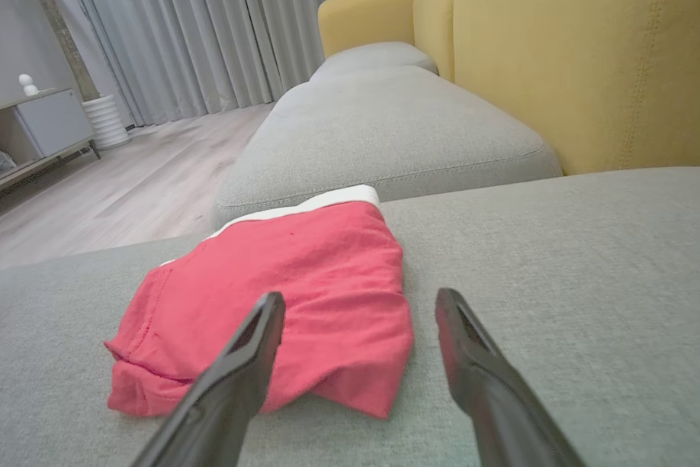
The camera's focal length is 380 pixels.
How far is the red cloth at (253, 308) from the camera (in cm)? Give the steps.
True size ≈ 16.4 cm
Opposite edges: (129, 307), (409, 310)
Size in pixels = √((409 - 129)² + (310 - 307)²) = 280 px
Depth = focal length × true size / size in pixels = 380 × 16.4 / 280 = 22.3 cm
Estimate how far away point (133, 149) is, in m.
2.71
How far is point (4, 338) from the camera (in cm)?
27.4
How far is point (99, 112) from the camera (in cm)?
274.0
